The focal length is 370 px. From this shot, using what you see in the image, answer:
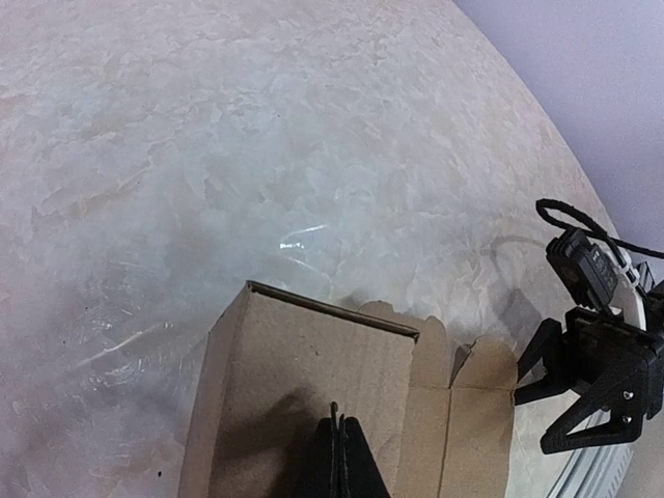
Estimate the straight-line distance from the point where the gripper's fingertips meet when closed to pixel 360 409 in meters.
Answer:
0.011

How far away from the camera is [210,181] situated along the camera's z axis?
0.217 metres

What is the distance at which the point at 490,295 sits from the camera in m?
0.283

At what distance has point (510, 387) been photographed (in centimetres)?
24.4

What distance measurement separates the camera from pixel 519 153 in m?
0.393

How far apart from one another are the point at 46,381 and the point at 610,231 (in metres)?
0.668

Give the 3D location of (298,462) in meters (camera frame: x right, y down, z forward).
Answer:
(-0.010, 0.059, 0.090)

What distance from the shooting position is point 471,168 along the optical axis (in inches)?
13.16

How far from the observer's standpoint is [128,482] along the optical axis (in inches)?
5.41

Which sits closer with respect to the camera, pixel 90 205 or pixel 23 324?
pixel 23 324

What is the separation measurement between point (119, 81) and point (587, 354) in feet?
1.249

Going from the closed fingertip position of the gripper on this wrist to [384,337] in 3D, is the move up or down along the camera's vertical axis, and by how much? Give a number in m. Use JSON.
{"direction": "up", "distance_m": 0.023}

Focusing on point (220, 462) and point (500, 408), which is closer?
point (220, 462)

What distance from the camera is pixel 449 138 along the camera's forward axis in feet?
1.106

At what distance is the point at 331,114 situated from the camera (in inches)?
11.03

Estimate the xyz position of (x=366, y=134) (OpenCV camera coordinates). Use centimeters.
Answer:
(2.7, -9.4, 28.9)

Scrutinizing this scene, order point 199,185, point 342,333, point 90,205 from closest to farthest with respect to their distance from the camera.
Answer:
point 342,333 → point 90,205 → point 199,185

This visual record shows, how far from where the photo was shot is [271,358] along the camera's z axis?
9.7 centimetres

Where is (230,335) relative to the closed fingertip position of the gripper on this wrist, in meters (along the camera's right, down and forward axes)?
(-0.030, -0.026, 0.006)

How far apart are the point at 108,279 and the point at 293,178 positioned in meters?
0.134

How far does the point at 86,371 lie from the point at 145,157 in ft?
0.430

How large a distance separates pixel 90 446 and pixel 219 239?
0.137 m

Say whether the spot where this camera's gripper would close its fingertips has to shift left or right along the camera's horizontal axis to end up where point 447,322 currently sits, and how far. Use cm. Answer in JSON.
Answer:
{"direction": "right", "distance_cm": 8.2}

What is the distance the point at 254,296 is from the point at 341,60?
0.289 meters

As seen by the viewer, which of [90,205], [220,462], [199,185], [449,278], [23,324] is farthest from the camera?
[449,278]

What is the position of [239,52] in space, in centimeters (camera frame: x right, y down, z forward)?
(-7.8, -16.3, 26.6)

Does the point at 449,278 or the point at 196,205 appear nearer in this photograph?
the point at 196,205
